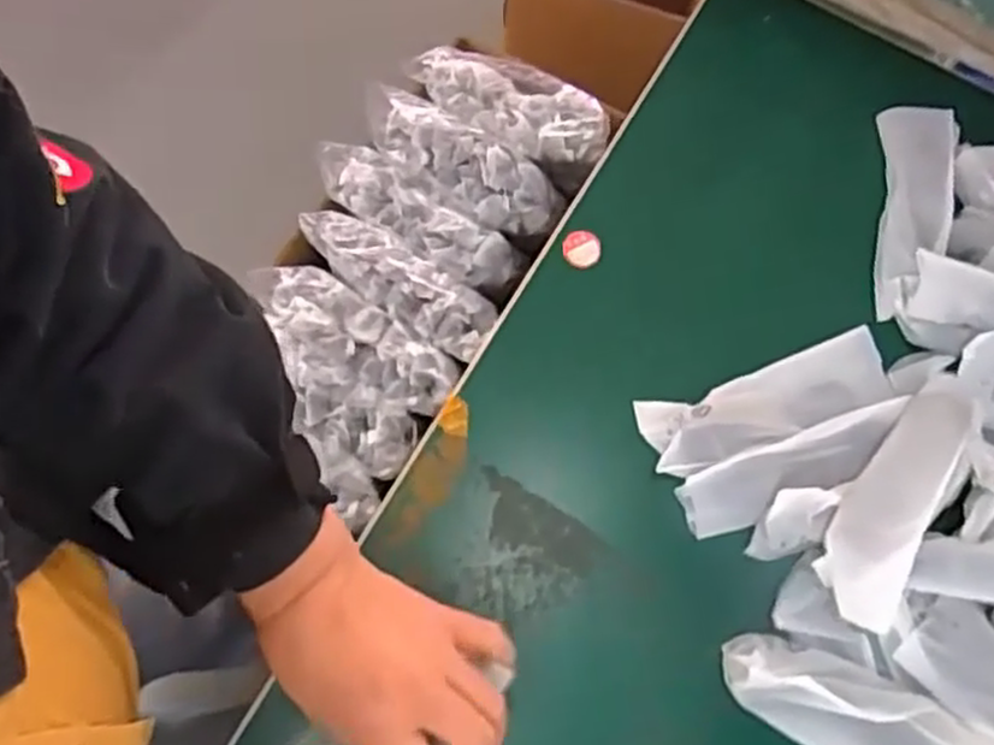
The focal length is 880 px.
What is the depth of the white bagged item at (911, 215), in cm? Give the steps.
Endpoints: (904, 106), (901, 321)
True span ≈ 14.1 cm
Span in the image = √((904 - 901)² + (321 - 106)²) = 215 px
Distance from the camera = focal length · true span / span in the image = 880 · 14.1 / 215 = 57.7 cm
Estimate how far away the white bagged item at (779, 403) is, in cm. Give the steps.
Endpoints: (643, 439), (881, 360)
True span ≈ 14.8 cm
Span in the image = √((881 - 643)² + (439 - 360)²) = 251 px
Distance from the camera = focal length · true span / span in the image = 880 · 14.8 / 251 = 51.9 cm
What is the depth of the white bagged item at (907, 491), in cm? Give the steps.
Endpoints: (954, 380), (841, 616)
True span ≈ 14.2 cm
Span in the image = √((954 - 841)² + (616 - 380)²) = 262 px
Distance from the camera = focal length · true span / span in the image = 880 · 14.2 / 262 = 47.7 cm
